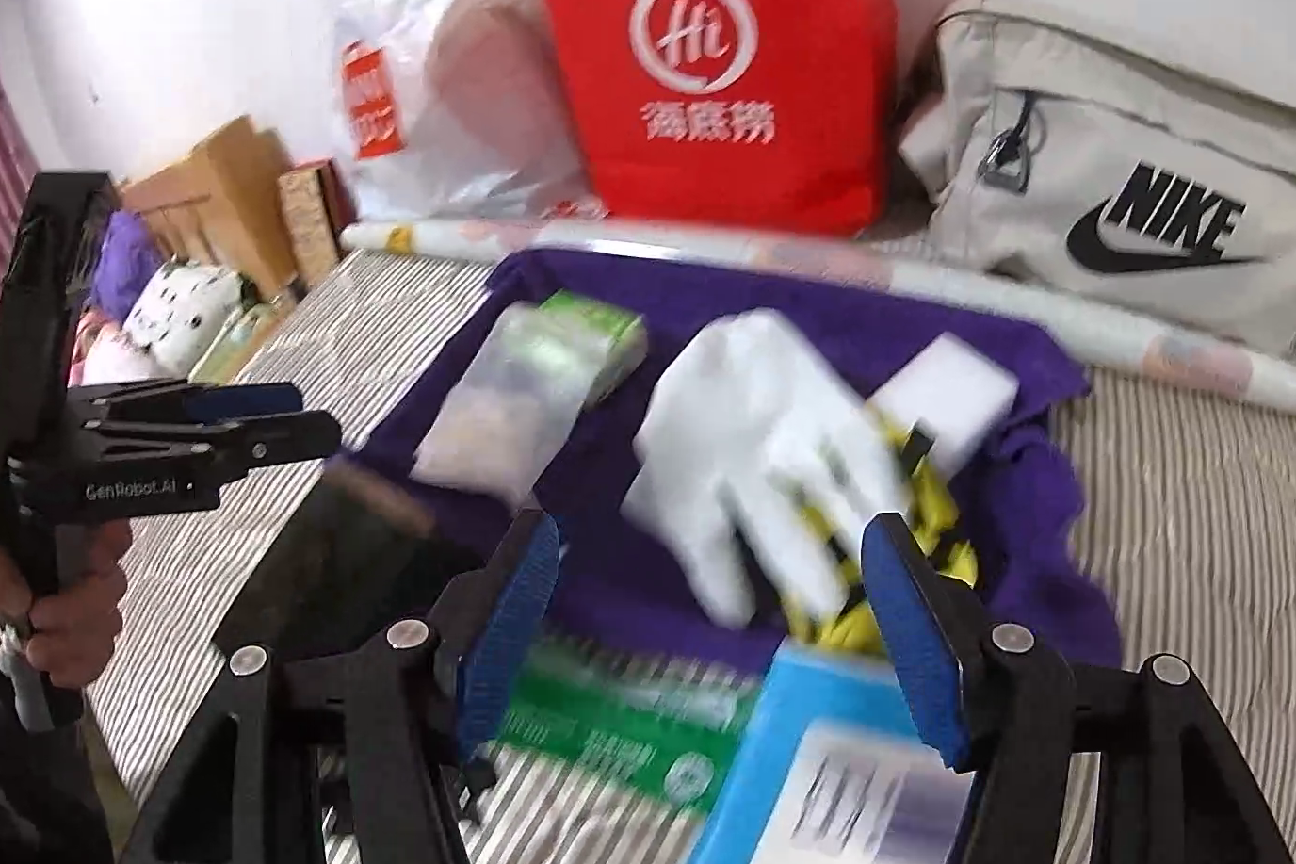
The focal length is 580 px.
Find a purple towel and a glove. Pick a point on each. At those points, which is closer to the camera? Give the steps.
Purple towel: at (1036, 578), depth: about 18.5 cm
Glove: at (753, 430), depth: about 23.5 cm
Depths: 18.5 < 23.5
Answer: purple towel
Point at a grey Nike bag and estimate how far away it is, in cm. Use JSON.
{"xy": [1077, 162], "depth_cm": 26.9}
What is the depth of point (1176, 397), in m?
0.28
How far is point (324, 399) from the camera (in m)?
0.37
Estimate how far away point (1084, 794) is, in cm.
15.1
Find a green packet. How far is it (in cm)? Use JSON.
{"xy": [654, 736], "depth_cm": 19.9}
